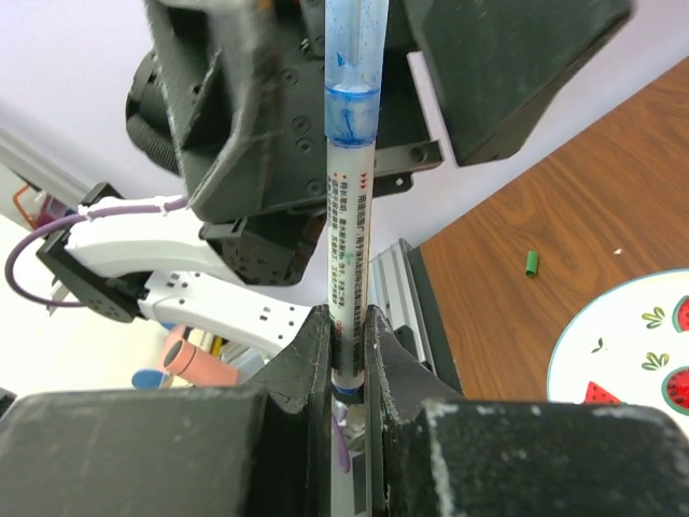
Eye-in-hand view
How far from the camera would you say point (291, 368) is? Approximately 9.0 centimetres.
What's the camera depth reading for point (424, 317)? Approximately 59.9 centimetres.
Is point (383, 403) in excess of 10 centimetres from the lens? No.
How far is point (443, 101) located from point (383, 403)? Approximately 10.8 centimetres.
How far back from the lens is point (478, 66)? Approximately 11.9 centimetres.
